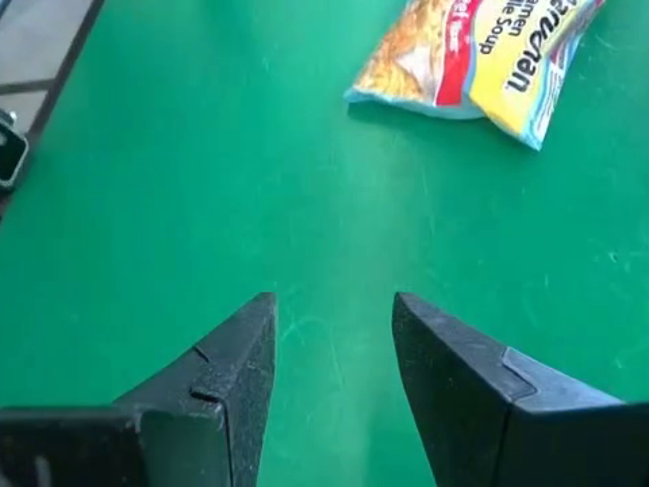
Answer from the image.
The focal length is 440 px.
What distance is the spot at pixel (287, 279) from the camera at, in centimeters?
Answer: I'd estimate 25.3 centimeters.
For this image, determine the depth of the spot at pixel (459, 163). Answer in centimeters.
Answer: That's 26.5 centimeters.
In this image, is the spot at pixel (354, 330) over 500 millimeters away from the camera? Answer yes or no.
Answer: No
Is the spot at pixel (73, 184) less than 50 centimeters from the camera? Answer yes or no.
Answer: Yes
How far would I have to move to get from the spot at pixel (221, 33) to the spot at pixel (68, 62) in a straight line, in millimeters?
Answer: Around 149 millimeters, point to point.
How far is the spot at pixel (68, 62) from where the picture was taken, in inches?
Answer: It's 15.3 inches away.
